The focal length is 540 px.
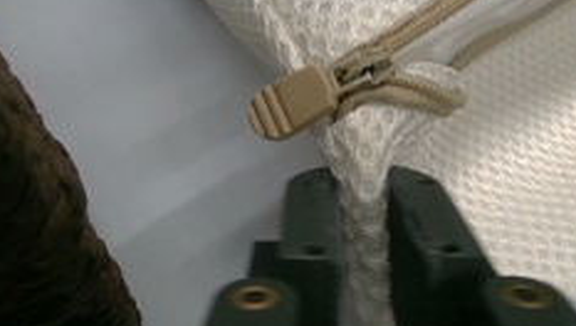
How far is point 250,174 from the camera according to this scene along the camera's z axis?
0.132 m

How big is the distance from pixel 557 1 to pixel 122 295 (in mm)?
151

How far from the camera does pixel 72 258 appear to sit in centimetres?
6.4

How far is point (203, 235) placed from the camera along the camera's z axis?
12.2cm

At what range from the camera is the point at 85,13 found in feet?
0.490

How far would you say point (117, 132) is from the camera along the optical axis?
0.133m

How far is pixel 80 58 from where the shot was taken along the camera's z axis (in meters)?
0.142

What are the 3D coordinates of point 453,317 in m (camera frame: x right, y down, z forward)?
(0.021, 0.019, 0.065)

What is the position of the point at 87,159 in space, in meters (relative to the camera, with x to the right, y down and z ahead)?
(-0.047, -0.001, 0.128)

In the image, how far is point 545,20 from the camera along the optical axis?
0.160m

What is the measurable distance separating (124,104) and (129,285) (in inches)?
1.85

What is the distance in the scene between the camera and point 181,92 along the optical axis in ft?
0.463

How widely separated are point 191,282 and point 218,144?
0.036m

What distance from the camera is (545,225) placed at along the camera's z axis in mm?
118

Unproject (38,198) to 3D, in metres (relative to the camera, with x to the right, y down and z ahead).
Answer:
(-0.024, 0.004, 0.053)

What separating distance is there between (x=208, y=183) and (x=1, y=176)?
0.083m

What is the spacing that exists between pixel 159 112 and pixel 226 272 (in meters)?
0.045
